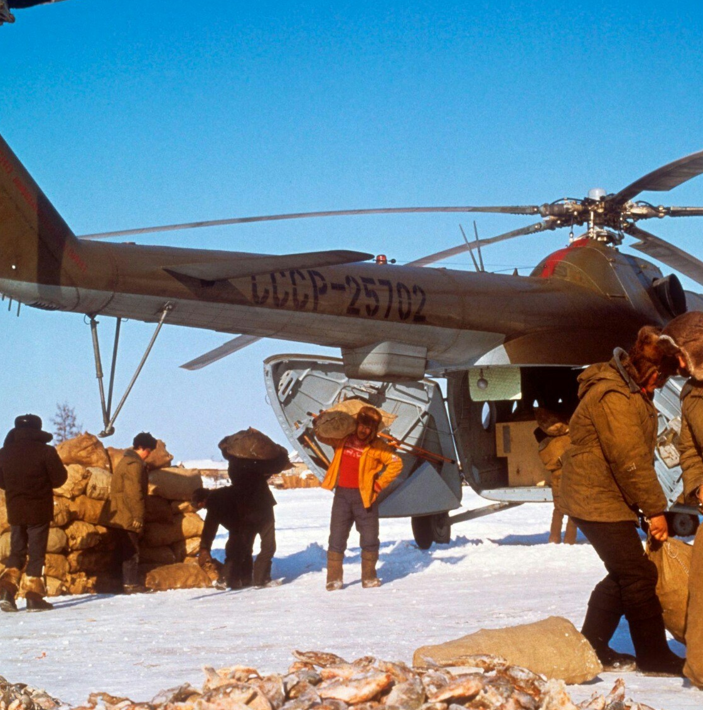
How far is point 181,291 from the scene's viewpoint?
7142 millimetres

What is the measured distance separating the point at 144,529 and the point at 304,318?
9.99ft

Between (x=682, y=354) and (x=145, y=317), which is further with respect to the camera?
(x=145, y=317)

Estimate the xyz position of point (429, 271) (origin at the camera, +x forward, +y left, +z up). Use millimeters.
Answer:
(8934, -761, 809)

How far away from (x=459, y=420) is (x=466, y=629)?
5.70m

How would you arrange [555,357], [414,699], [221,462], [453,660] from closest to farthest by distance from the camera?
1. [414,699]
2. [453,660]
3. [555,357]
4. [221,462]

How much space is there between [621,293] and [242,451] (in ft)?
14.6

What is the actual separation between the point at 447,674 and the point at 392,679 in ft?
1.02

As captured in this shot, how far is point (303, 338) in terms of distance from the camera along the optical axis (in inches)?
327

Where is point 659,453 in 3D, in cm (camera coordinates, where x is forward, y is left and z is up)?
(906, -309, -99)

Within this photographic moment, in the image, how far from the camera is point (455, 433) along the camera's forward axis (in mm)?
11183

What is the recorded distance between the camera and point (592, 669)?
13.5ft

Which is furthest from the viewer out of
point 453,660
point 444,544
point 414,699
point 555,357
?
point 444,544

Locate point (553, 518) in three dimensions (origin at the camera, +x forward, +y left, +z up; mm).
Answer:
(10887, -2443, -1964)

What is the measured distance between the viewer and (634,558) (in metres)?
4.22

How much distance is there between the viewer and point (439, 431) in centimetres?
1138

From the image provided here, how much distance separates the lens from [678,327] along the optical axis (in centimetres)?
416

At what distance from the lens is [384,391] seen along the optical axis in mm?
10471

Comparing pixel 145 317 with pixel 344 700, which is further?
pixel 145 317

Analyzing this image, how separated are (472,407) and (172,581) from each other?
4.35 m

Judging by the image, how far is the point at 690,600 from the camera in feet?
13.3

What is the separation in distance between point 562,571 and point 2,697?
598 centimetres

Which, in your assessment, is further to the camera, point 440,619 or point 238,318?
point 238,318
